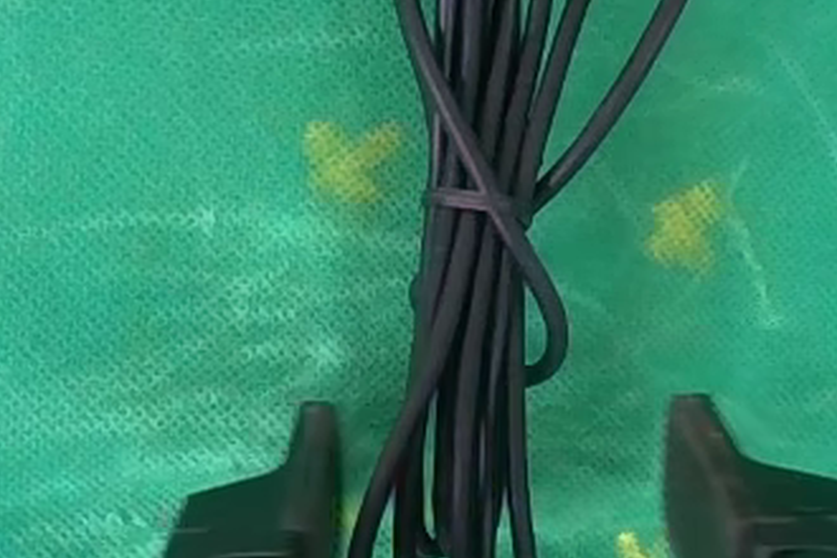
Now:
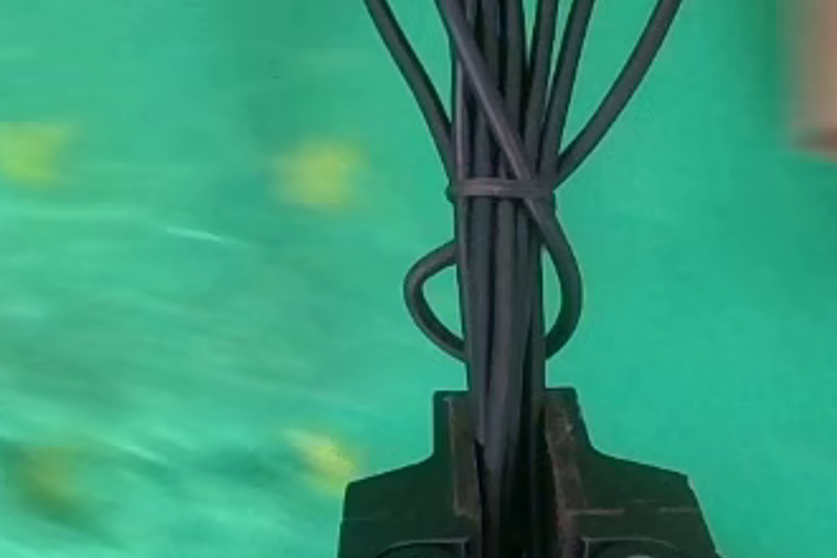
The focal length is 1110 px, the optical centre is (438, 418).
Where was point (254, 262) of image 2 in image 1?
[597, 319]
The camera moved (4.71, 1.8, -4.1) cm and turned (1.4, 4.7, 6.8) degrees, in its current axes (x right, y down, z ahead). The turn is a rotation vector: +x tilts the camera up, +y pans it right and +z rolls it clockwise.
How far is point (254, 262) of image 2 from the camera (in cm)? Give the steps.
Same point in image 1: (597, 319)
Lens distortion: small
Corrected for the turn = (597, 319) rotated by (-1.4, -4.7, -6.8) degrees = (494, 334)
Shift in x = 494 − 254 = 240 px
Pixels from centre = 494 − 438 = 56 px
Depth = (focal length × move right − pixels from centre × move ahead) / shift = (1110 × 4.71 − 56 × (-4.1)) / 240 = (5228.1 − (-229.6)) / 240 = 5457.7 / 240 = 22.7 cm
